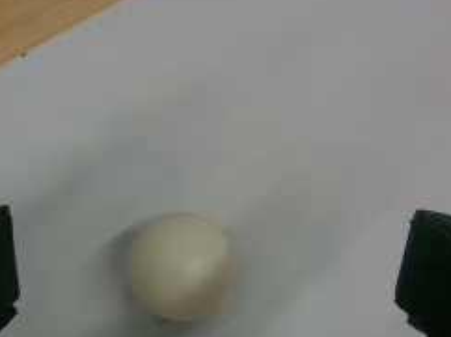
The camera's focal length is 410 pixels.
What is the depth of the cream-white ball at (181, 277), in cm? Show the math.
Actual size ≈ 3.8 cm
Opposite edges: (181, 213), (181, 319)
Apparent size = 319 - 213 = 106 px
Depth = focal length · actual size / apparent size = 410 · 3.8 / 106 = 14.7 cm
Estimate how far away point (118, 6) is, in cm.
22.4
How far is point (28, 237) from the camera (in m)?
0.17
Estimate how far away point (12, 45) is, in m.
0.24
